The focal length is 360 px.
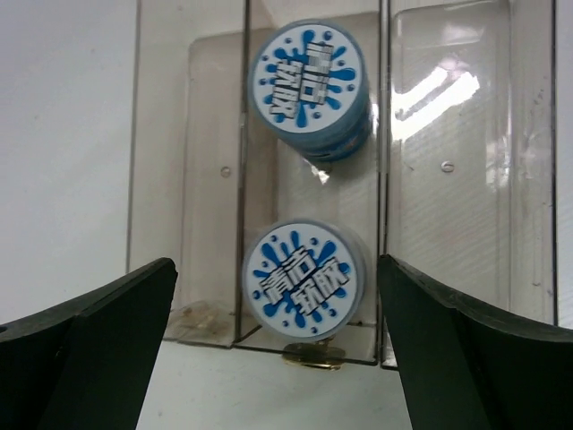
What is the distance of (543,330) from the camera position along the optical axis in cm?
7.0

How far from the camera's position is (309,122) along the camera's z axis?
18.2 cm

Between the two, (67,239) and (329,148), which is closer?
(329,148)

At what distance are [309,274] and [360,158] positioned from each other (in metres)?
0.105

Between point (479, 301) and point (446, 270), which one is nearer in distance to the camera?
point (479, 301)

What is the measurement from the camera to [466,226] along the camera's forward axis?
0.226 meters

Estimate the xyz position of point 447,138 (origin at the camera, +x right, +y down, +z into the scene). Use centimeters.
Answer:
(10.5, -5.2, 23.2)

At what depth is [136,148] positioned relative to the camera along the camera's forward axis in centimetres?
30.1

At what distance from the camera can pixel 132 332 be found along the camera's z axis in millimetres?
108

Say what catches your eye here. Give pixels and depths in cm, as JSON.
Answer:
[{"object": "tray", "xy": [448, 107], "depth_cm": 23.3}]

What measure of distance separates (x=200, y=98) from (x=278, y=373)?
0.721 ft

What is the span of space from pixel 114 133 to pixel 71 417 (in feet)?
0.914

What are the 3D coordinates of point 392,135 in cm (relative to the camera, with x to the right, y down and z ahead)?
(7.1, -5.6, 24.1)

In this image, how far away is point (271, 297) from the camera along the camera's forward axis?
0.603ft

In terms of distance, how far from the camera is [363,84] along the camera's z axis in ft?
0.582

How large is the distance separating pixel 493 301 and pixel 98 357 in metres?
0.220

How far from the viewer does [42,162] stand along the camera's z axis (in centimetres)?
32.9

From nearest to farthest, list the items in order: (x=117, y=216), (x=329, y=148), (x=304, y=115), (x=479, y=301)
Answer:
(x=479, y=301) < (x=304, y=115) < (x=329, y=148) < (x=117, y=216)
